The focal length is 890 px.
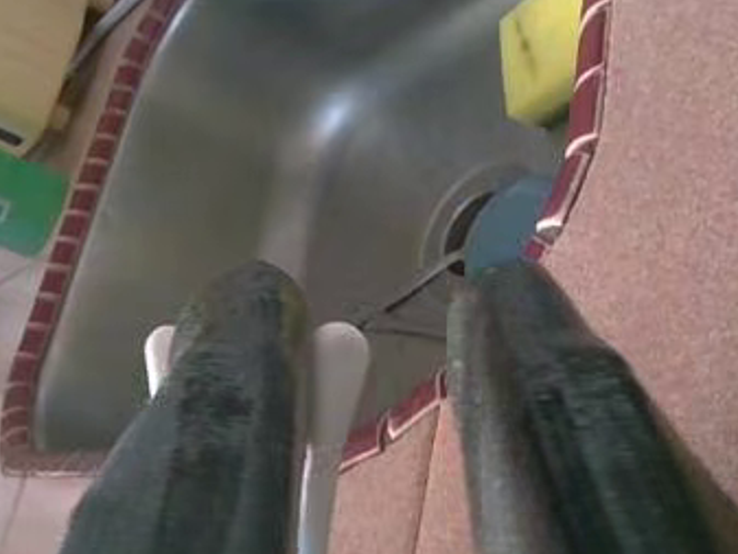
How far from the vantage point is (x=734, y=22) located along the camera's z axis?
175 mm

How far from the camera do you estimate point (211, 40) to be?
1.899 ft

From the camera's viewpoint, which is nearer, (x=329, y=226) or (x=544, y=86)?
(x=544, y=86)

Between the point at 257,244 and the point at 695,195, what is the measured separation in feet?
1.516

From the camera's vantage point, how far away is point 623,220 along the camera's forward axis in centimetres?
17.9

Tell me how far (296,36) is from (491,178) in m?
0.178

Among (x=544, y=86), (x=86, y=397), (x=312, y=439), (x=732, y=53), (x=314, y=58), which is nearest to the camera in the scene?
(x=312, y=439)

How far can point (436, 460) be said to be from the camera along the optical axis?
19.4 cm

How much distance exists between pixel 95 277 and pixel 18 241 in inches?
2.76

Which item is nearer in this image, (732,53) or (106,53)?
(732,53)

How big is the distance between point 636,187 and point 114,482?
5.50 inches

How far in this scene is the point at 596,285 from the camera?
0.177 metres

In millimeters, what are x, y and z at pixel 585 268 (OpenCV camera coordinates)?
(44, -2, 182)

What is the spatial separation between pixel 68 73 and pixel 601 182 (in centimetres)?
54.7

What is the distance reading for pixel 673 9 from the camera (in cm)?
19.0

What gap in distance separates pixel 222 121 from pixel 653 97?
17.81 inches

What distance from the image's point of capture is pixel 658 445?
6.9 cm

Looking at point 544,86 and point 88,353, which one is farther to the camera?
point 88,353

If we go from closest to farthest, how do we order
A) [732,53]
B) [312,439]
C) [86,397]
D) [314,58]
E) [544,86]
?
1. [312,439]
2. [732,53]
3. [544,86]
4. [86,397]
5. [314,58]

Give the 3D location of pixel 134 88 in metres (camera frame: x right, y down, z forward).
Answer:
(-0.159, -0.127, 0.582)

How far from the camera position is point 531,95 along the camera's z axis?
0.449 metres

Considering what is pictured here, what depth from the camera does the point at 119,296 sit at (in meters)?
0.545

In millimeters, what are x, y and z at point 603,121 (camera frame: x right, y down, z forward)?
(51, -34, 195)
